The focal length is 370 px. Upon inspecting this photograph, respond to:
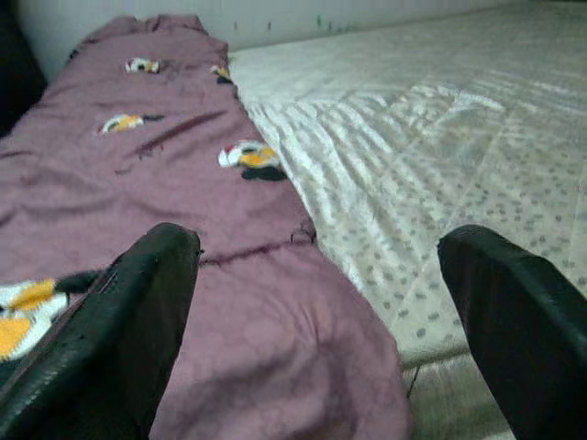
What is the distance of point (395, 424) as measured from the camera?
22.8 cm

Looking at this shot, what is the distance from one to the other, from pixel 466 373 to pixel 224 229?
0.739 feet

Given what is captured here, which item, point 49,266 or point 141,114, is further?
point 141,114

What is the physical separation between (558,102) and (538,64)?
0.247 meters

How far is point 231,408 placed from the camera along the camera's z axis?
21.8 cm

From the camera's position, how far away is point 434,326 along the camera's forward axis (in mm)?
273

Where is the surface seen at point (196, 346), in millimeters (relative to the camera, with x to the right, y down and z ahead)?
(-62, 85, 242)

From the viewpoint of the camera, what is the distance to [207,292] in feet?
0.929

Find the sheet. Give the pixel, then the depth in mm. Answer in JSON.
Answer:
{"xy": [413, 137], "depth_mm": 543}

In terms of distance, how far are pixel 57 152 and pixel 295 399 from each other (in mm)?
580

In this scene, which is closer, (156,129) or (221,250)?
(221,250)

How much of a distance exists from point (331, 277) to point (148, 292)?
0.232 m

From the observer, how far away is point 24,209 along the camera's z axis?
440 millimetres

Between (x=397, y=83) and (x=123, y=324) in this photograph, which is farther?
(x=397, y=83)

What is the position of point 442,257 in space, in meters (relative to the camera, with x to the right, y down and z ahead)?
(0.042, 0.011, 0.104)

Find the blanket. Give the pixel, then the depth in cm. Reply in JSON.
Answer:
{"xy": [138, 182], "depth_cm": 46.5}

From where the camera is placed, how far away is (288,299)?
267 millimetres

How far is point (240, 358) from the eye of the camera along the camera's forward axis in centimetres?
23.0

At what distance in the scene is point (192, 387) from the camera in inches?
8.62
